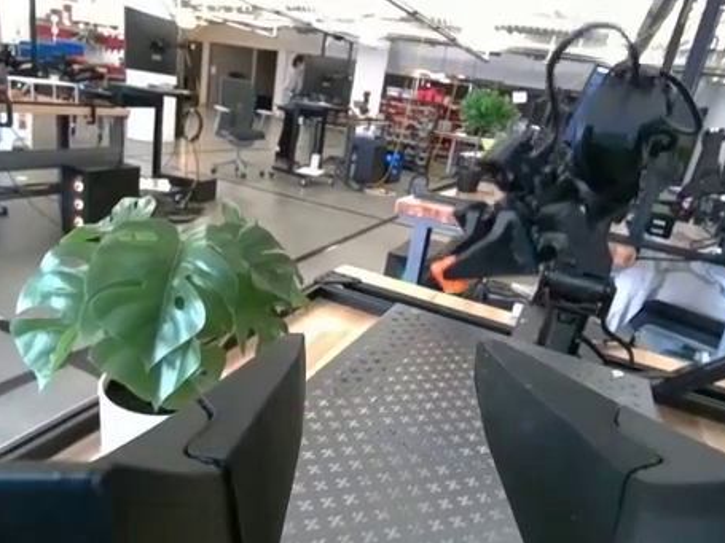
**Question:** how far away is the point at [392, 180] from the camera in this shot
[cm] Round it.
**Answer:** Approximately 537 centimetres.

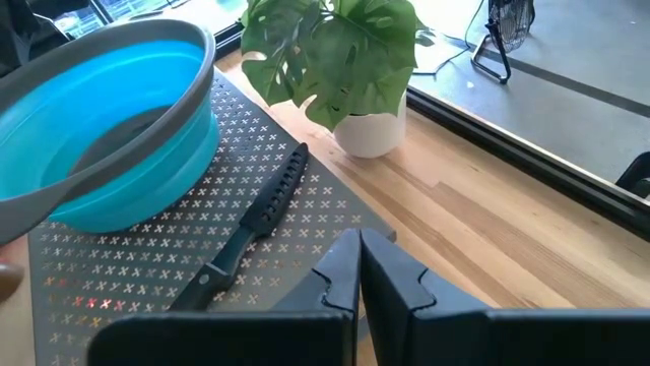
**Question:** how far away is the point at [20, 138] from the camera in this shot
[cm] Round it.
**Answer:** Approximately 25 centimetres.

